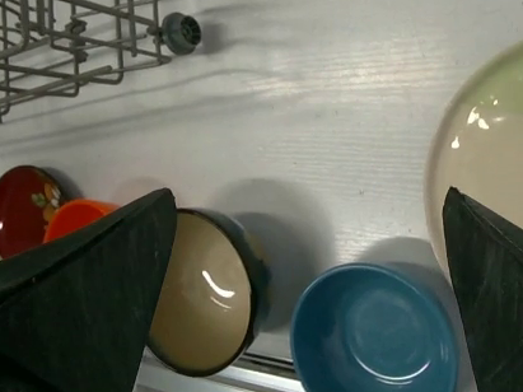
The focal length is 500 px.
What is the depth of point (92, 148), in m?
0.508
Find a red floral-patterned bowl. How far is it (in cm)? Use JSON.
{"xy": [24, 200], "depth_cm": 54.3}
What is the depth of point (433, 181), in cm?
34.7
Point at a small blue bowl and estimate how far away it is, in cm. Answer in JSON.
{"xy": [374, 357], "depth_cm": 36.5}
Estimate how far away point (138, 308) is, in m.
0.120
